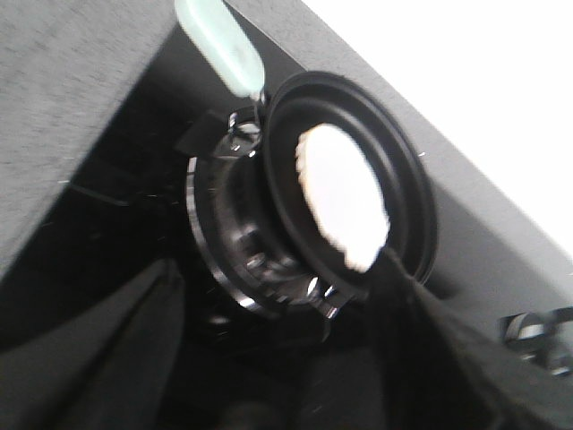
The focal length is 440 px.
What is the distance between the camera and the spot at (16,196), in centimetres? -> 24.2 centimetres
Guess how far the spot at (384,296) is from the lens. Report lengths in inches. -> 4.7 inches
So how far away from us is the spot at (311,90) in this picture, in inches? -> 12.5 inches
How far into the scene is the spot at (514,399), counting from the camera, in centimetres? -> 6.8 centimetres
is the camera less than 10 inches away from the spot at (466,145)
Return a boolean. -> false
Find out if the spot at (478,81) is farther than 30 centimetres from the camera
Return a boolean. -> true
